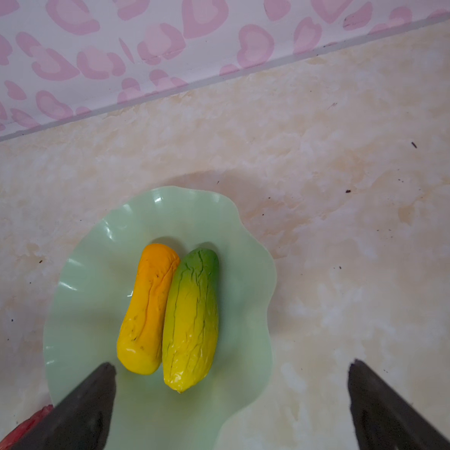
Q1. Give the straight-line distance between the fruit bowl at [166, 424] and the tool tip. In centimeters, please.
A1. 15.9cm

